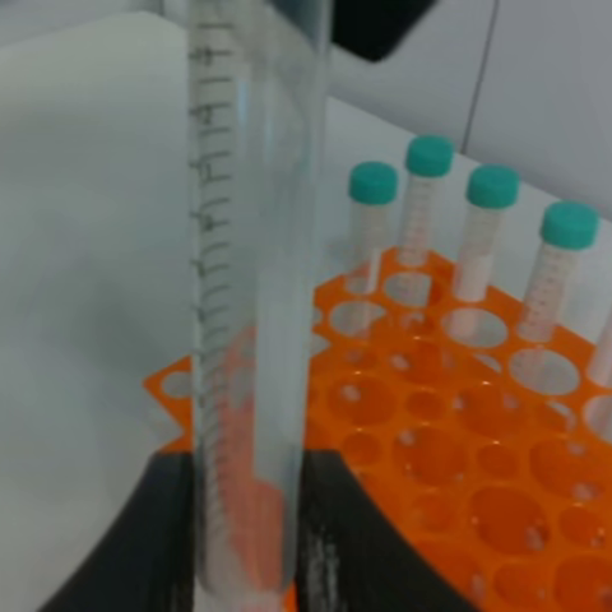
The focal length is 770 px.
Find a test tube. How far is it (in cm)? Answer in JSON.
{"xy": [570, 222], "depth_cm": 29.6}
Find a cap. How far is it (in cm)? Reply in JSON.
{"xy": [372, 185], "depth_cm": 33.3}
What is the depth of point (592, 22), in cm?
51.3
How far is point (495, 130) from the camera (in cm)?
61.5
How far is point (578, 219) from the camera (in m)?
0.297
